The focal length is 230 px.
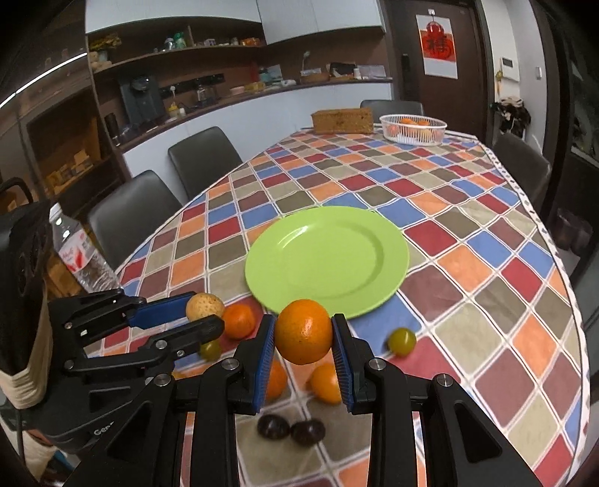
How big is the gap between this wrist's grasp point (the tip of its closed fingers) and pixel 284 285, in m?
0.159

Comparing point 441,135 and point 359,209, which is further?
point 441,135

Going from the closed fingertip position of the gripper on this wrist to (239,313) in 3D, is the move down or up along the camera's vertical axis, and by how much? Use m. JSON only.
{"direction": "down", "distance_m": 0.022}

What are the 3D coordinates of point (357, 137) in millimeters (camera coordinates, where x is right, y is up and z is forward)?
(210, 463, 781)

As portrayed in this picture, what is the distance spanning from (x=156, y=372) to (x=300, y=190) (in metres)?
0.454

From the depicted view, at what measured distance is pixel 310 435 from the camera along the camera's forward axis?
14.5 centimetres

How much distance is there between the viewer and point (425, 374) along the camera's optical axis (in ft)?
0.586

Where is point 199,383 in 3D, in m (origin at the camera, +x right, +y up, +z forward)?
(-0.037, -0.045, 0.068)

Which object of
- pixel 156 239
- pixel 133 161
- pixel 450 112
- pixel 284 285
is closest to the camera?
pixel 284 285

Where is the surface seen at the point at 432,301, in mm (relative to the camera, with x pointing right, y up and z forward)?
(152, -50, 236)

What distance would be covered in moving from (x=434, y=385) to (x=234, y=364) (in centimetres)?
7.2

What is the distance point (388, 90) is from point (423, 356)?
6.326 ft

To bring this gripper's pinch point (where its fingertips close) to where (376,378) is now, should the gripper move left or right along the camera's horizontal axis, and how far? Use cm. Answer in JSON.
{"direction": "right", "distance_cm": 2.4}

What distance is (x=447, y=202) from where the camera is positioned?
1.229 ft

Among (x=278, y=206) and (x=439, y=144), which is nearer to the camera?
(x=278, y=206)

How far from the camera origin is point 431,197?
39.5 cm

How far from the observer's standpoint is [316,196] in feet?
1.502

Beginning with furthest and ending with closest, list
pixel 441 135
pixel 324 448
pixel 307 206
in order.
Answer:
pixel 441 135 > pixel 307 206 > pixel 324 448

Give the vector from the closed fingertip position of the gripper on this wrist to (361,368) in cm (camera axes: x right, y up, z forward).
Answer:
(2.0, -0.3, -5.5)

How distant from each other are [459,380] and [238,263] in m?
0.329

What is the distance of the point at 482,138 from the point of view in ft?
4.830

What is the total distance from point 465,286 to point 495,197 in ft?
1.020

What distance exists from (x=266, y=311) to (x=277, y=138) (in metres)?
1.716

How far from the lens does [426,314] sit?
22.6 cm

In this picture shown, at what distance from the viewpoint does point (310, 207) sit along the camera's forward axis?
1.414 feet

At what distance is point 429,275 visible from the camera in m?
0.264

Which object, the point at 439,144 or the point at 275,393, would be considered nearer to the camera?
the point at 275,393
